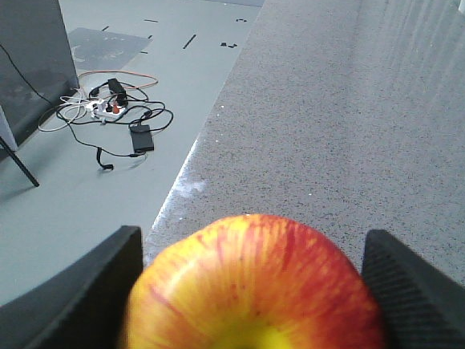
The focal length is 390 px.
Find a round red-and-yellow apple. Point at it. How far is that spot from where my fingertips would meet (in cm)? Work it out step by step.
Where the fingertips would meet: pixel (255, 256), depth ≈ 12.0 cm
Round red-and-yellow apple: pixel (257, 288), depth ≈ 8.9 cm
Ahead = object depth - fingertip depth = 8.9 - 12.0 = -3.1 cm
Right of the fingertips ≈ 0.0 cm
Down from the fingertips ≈ -0.1 cm
Distance = √(ahead² + right² + down²) = √((-3.1)² + 0.0² + (-0.1)²) = 3.1 cm
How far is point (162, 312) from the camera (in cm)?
8.8
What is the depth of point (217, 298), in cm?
8.8
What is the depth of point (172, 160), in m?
2.000
